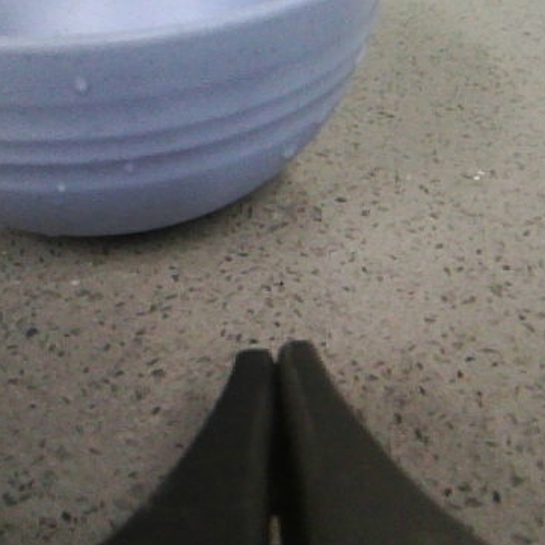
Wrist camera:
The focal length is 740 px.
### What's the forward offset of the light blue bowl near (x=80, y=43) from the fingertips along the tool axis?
Approximately 2.4 centimetres

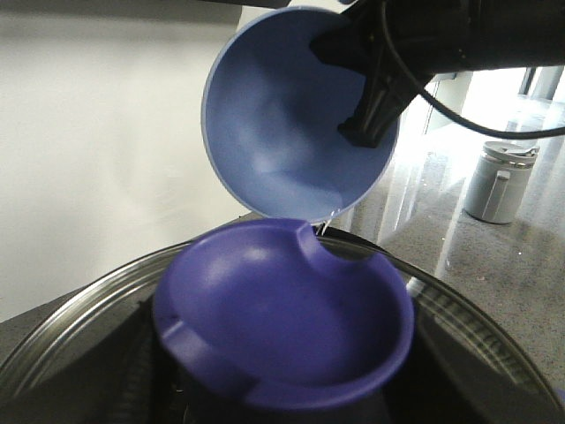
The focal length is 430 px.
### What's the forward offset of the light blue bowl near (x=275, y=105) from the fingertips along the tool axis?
Approximately 25.1 centimetres

